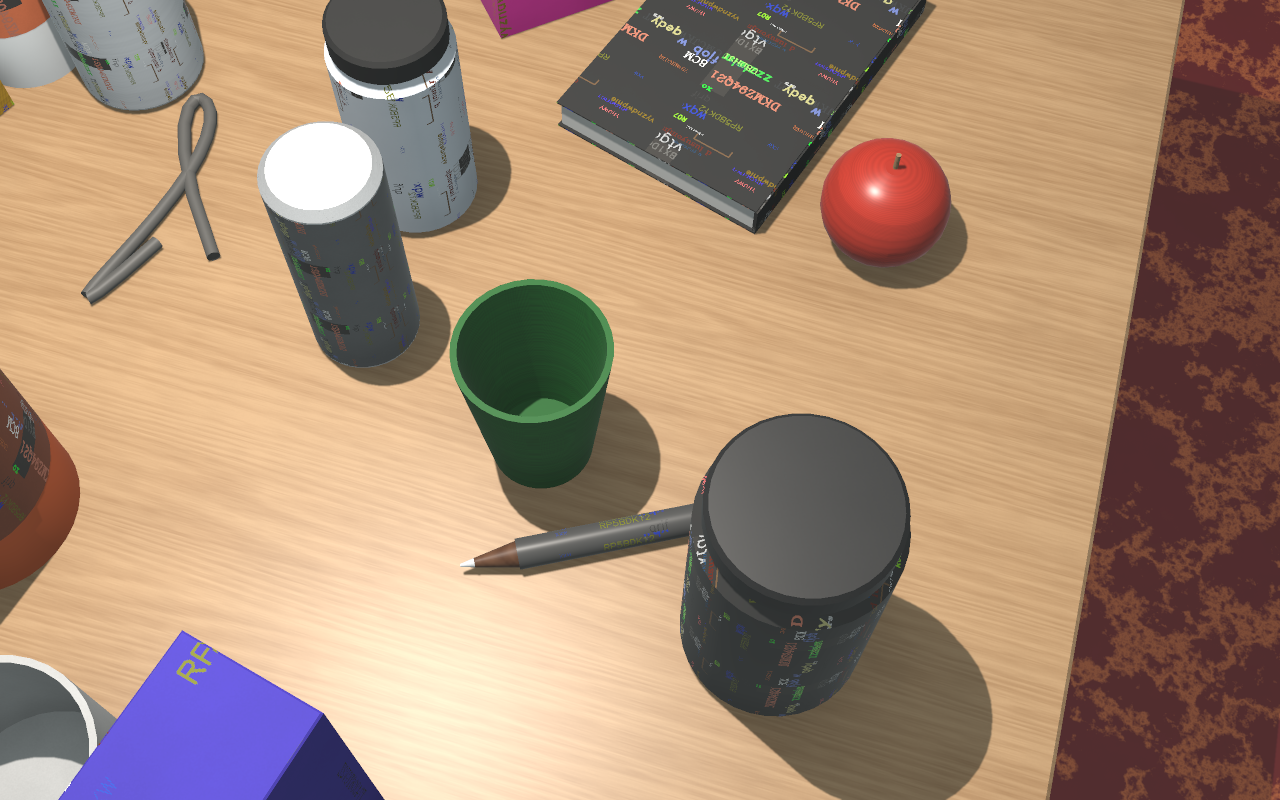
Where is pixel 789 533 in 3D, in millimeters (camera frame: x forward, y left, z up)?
(520, -54, -48)

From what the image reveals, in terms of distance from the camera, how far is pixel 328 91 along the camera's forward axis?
79.2cm

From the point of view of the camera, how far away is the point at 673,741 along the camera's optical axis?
63.2cm

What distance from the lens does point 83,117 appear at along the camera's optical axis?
78.2 centimetres

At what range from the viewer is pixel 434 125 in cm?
67.5

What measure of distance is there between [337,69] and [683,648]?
11.96 inches

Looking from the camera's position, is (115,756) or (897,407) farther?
(897,407)

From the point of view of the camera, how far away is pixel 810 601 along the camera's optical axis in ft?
1.67

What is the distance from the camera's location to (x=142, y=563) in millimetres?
667

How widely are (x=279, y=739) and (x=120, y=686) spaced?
190 mm

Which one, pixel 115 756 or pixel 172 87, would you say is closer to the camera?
pixel 115 756

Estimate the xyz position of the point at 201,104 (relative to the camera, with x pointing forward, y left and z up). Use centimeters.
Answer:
(78.1, 23.8, 16.0)

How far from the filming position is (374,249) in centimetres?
63.1

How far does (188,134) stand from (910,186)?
38.1 cm

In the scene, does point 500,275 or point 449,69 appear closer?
point 449,69

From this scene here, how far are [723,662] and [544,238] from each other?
0.864ft

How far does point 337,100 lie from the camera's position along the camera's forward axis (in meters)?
0.67
